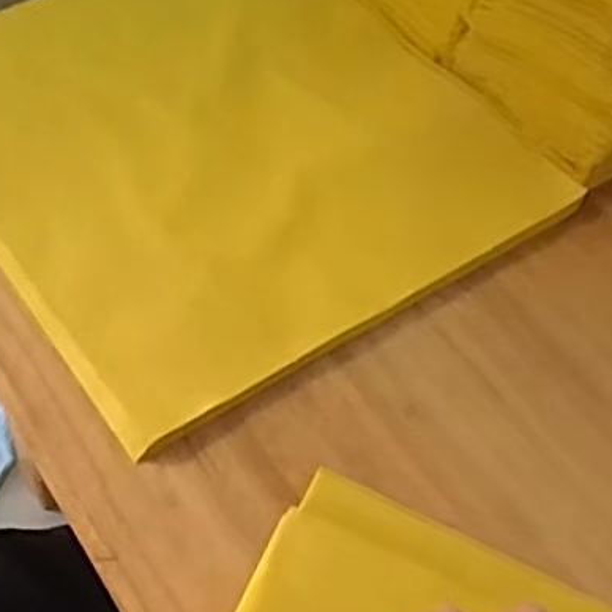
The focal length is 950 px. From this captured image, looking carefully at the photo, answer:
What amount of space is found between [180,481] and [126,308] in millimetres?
100

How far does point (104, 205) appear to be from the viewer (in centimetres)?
52.6

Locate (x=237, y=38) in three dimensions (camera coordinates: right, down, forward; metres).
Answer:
(-0.045, -0.172, 0.615)

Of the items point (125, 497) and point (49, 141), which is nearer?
point (125, 497)

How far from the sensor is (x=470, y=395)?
0.496 meters

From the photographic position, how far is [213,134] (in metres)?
0.566

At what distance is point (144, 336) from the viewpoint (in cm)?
48.3

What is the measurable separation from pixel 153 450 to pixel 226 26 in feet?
0.998

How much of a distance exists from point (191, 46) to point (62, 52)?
82 millimetres

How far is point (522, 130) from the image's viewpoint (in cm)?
58.6

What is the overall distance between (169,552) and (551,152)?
0.326 metres

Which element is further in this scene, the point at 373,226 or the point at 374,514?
the point at 373,226

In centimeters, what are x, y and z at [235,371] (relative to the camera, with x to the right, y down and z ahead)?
(-3.6, 3.3, 47.8)

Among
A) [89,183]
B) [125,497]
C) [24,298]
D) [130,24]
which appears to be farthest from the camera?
[130,24]

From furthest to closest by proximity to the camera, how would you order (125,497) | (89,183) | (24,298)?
1. (89,183)
2. (24,298)
3. (125,497)

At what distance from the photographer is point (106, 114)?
0.563 m

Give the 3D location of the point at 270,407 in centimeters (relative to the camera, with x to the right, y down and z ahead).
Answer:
(-1.8, 5.1, 47.4)

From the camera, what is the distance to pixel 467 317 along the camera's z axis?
1.701ft

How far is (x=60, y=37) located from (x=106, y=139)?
0.304 ft

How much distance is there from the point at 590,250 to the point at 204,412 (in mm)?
246

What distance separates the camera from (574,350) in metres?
0.520

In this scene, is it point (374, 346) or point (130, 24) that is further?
point (130, 24)

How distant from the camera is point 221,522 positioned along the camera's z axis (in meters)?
0.437
